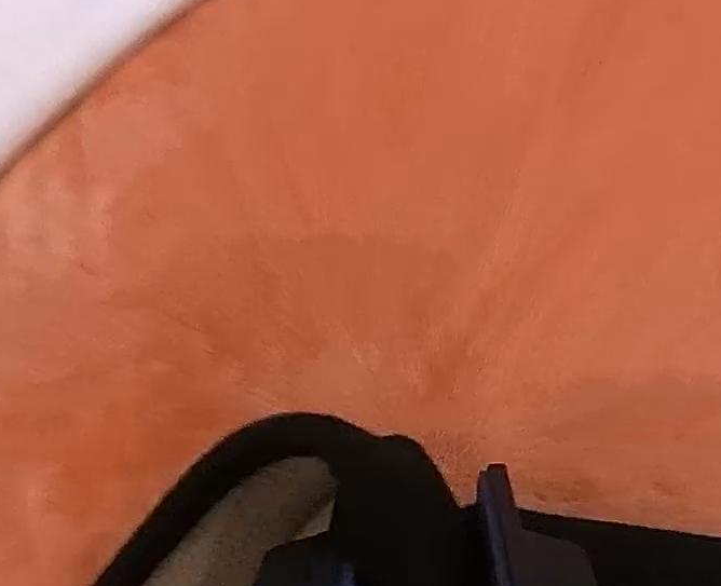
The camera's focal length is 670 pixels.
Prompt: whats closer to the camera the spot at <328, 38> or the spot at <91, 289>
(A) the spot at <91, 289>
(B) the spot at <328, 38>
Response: A

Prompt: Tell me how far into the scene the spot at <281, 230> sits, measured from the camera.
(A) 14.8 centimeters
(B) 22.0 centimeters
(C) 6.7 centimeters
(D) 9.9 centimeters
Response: B

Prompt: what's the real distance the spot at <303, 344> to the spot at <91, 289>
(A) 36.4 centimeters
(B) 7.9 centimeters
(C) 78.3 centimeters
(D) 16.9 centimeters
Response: B

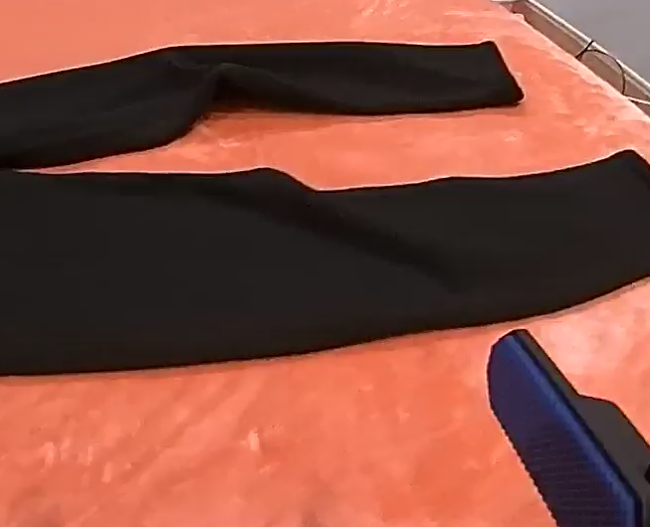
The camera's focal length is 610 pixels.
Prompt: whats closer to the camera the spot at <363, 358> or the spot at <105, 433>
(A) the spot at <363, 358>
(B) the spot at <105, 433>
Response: B

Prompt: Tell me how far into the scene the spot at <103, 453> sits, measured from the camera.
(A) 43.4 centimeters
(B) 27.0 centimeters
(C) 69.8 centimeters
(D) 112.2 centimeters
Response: B

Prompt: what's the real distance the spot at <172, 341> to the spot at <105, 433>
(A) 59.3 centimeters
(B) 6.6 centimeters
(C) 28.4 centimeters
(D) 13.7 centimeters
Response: B

